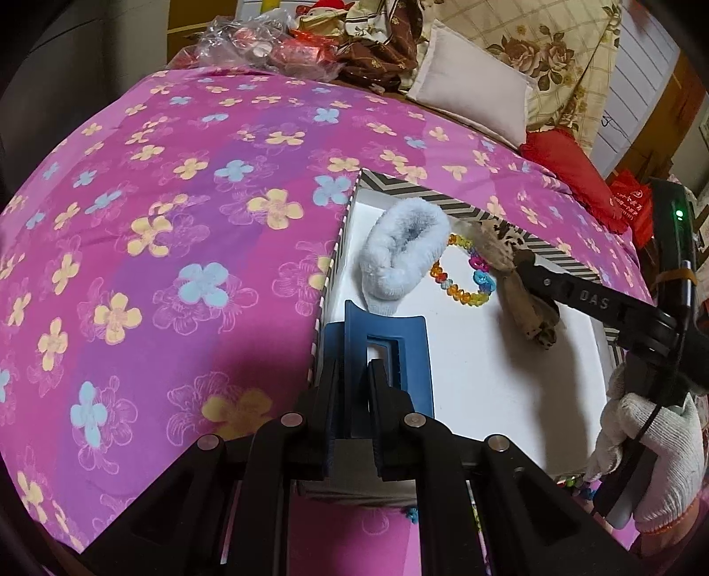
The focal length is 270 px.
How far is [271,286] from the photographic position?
0.176 meters

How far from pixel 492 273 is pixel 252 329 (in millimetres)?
208

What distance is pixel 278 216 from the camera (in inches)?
7.99

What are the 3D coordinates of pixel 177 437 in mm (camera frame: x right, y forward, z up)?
(-98, 112, -77)

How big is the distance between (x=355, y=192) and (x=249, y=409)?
16.5 centimetres

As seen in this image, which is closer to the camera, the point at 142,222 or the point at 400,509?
the point at 400,509

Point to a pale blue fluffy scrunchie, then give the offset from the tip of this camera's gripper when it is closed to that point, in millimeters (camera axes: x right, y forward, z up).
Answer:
(403, 247), offset (29, 27, 64)

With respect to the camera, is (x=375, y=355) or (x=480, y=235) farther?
(x=480, y=235)

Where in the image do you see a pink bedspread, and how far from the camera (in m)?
(177,221), 0.183 m

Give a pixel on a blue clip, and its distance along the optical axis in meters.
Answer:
(377, 336), 0.130 meters

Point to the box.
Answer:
[441, 200]

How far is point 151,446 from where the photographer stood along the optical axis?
0.104 metres

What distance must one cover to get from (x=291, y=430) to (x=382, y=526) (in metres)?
0.104

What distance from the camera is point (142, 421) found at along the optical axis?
0.109 meters

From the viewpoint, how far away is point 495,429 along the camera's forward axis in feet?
0.511

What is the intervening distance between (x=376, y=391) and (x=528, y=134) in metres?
0.969

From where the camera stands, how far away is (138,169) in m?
0.204

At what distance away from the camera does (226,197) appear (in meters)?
0.207

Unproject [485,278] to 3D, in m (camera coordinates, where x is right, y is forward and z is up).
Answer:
(0.116, 0.223, 0.018)

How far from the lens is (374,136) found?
13.08 inches

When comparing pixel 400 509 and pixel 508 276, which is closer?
pixel 400 509
